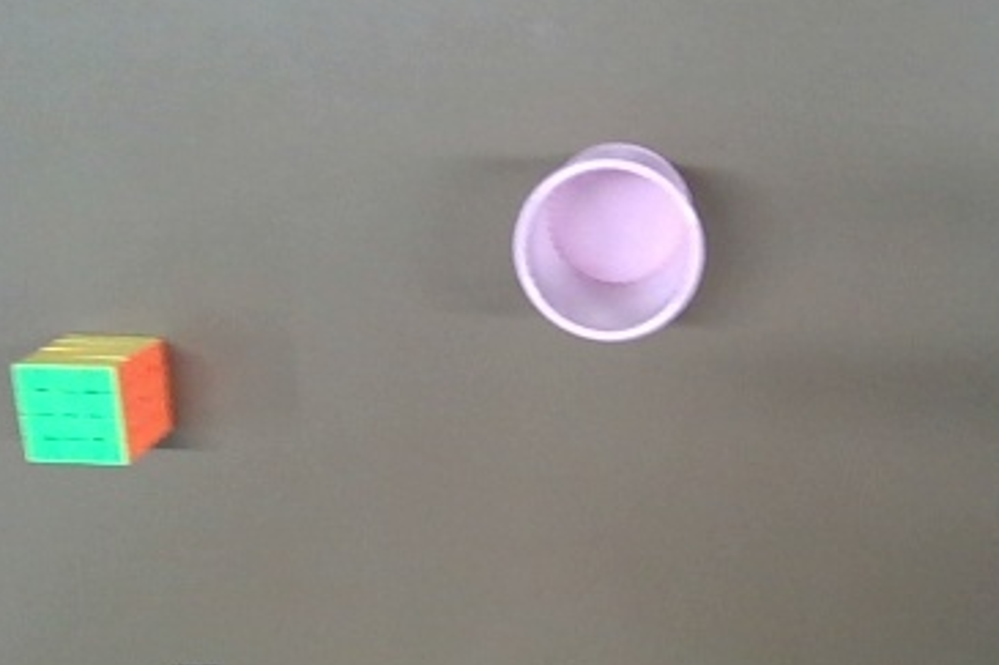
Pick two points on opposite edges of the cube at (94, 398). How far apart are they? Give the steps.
True size ≈ 7.9 cm
Edges: (94, 335), (94, 466)
Size in pixels = 466 - 335 = 131 px
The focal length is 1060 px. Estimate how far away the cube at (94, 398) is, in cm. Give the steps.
Depth = focal length · true size / size in pixels = 1060 · 7.9 / 131 = 63.9 cm
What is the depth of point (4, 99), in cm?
60.9
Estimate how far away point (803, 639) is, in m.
0.68
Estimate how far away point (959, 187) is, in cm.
59.1
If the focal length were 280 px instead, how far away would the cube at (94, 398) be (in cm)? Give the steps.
Depth = focal length · true size / size in pixels = 280 · 7.9 / 131 = 16.9 cm
